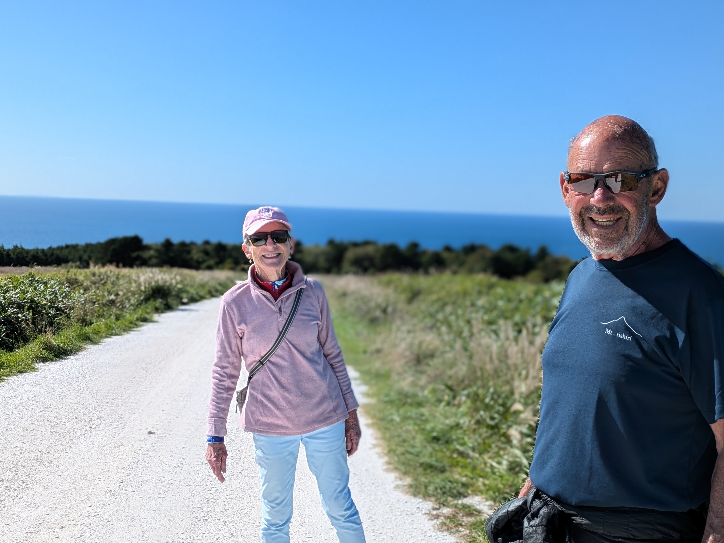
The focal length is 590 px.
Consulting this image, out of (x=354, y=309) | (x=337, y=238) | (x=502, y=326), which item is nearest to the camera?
(x=502, y=326)

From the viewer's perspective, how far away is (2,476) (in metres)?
2.55

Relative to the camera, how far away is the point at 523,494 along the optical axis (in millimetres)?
2434

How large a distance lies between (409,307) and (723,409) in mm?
12728

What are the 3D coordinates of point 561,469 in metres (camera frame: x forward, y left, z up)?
(2.10, -0.71, -0.70)

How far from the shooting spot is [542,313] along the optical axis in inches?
402

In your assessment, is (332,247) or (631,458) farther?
(332,247)

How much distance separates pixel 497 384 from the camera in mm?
7073

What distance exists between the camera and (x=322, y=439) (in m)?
2.86

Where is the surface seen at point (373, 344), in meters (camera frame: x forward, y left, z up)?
(11.74, -0.22, -1.45)

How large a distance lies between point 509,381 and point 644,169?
532cm

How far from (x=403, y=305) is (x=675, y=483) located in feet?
42.3

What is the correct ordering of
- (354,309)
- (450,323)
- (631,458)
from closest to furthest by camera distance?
(631,458), (450,323), (354,309)

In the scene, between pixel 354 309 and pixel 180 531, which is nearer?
pixel 180 531

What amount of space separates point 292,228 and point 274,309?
406 millimetres

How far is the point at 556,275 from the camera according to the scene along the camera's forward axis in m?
31.0

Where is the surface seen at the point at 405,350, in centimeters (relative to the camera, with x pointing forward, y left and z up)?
(993, -74, -133)

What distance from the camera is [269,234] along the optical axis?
2804mm

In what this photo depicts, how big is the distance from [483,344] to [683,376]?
6.17 m

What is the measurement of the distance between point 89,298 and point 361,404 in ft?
16.0

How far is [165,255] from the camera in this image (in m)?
5.02

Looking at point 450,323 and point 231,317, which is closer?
point 231,317

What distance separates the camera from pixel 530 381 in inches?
263
